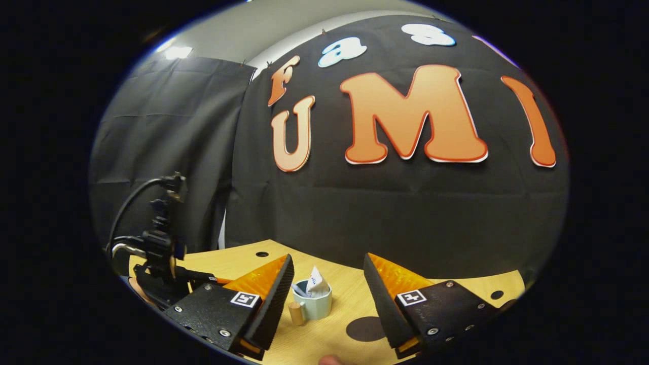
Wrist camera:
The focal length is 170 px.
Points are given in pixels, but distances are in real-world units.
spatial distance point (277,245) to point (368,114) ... 66.4 cm.
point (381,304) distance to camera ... 7.3 cm.
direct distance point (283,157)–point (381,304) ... 63.0 cm.
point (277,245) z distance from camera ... 66.1 cm.
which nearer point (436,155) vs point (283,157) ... Point (436,155).
